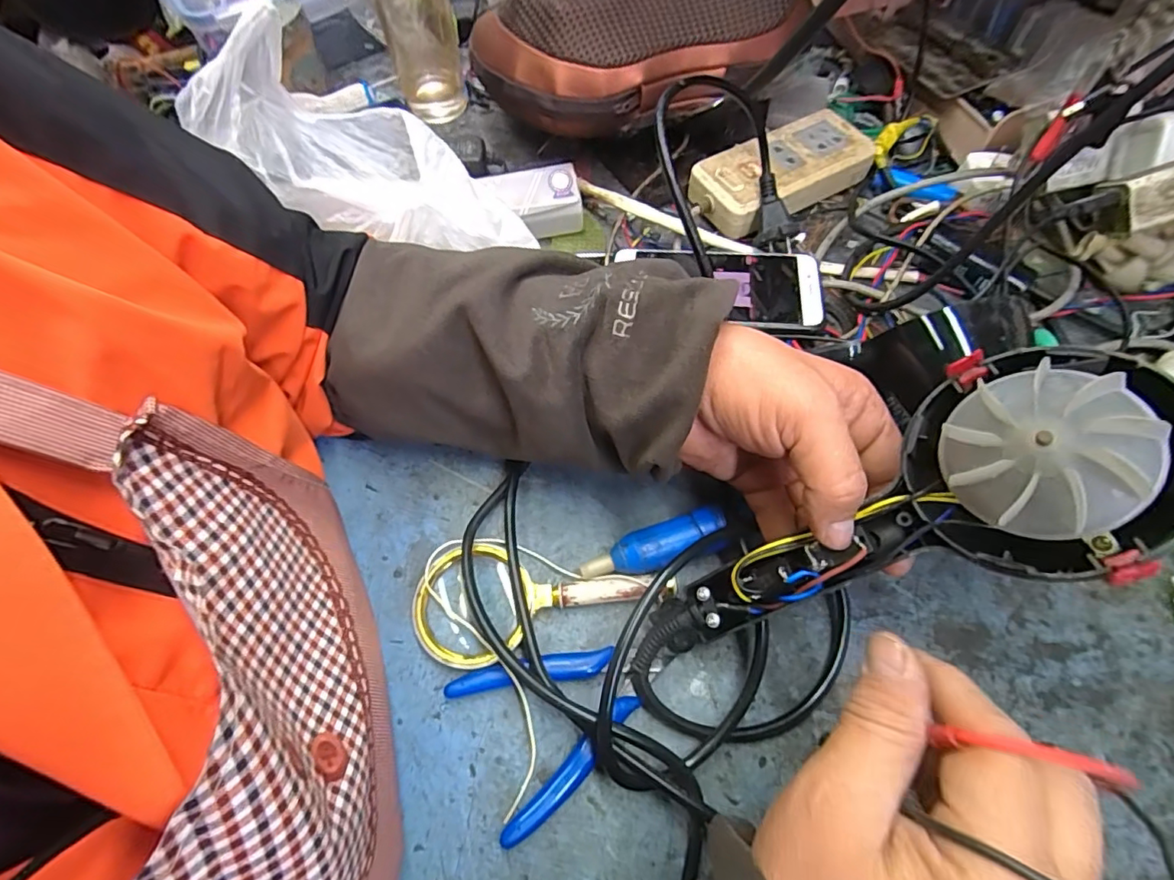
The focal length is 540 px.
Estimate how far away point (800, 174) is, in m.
0.434
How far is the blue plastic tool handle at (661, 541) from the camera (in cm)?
31.9
